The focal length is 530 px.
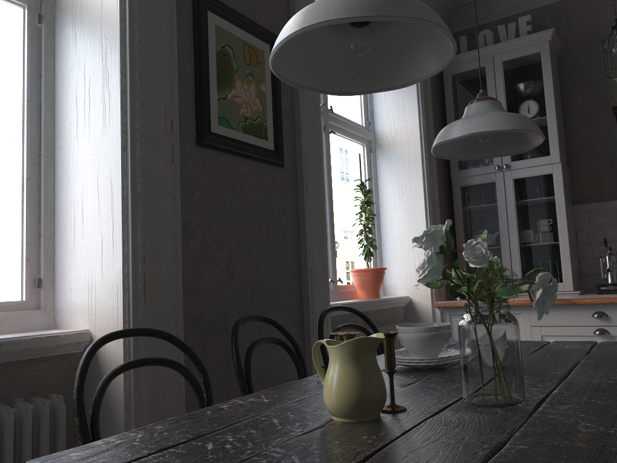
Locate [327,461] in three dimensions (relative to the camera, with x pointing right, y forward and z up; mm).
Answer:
(-6, 846, -364)

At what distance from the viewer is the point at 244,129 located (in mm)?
2190

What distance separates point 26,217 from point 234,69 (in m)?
0.96

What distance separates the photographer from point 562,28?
419 centimetres

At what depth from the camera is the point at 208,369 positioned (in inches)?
74.9

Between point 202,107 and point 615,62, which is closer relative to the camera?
point 202,107

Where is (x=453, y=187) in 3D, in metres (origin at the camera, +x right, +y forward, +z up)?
(0.95, 4.16, 0.34)

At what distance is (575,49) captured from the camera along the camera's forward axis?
4126 millimetres

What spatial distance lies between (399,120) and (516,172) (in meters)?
0.94

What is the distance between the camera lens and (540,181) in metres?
3.83

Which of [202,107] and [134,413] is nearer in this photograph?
[134,413]

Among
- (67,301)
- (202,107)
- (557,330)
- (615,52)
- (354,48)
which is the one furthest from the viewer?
(557,330)

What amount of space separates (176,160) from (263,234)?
1.79 ft

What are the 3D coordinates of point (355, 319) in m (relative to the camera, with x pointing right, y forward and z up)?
(0.14, 3.25, -0.53)

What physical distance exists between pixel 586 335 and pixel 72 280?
282 centimetres

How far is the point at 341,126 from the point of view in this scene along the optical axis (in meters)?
3.67

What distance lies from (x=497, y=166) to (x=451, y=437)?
3296 mm

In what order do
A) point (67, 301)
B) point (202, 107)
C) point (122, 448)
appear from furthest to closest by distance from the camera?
1. point (202, 107)
2. point (67, 301)
3. point (122, 448)

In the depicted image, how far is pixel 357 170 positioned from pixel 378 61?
33.4 feet

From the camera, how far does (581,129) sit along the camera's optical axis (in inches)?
160

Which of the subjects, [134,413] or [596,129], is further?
[596,129]

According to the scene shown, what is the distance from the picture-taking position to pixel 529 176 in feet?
12.7

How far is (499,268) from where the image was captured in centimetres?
127
